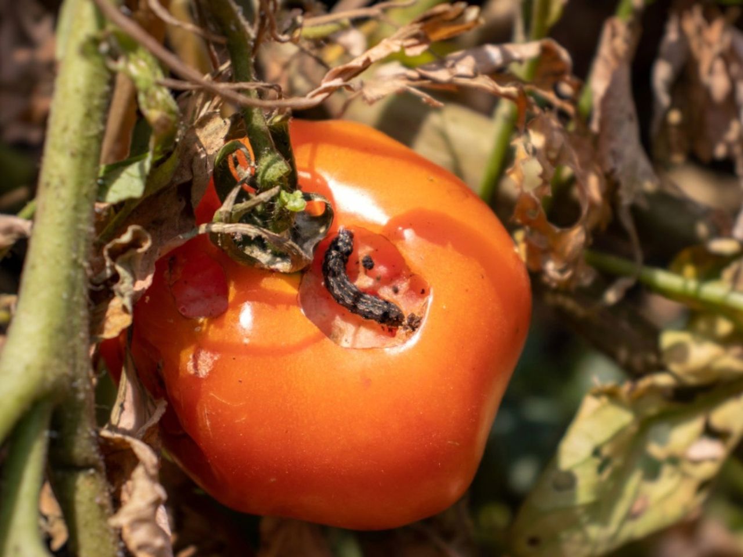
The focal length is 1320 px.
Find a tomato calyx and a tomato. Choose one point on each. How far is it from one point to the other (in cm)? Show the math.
Tomato calyx: pixel (264, 215), depth: about 21.7 cm
Tomato: pixel (334, 364), depth: about 21.3 cm
Difference across the image: about 2.7 cm
Depth difference = 21.7 - 21.3 = 0.4 cm
Distance = sqrt(difference across the image^2 + depth difference^2) = sqrt(2.7^2 + 0.4^2) = 2.7 cm
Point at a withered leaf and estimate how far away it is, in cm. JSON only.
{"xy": [476, 72], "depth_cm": 24.8}
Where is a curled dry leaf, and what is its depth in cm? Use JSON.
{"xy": [620, 117], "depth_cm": 29.1}
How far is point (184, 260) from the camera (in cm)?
22.1
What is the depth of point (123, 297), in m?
0.210
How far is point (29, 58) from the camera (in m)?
0.356
